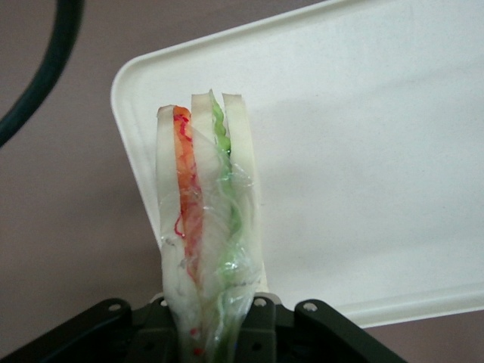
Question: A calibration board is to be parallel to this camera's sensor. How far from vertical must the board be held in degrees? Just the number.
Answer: 76

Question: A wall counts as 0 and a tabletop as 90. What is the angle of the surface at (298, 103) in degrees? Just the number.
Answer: 89

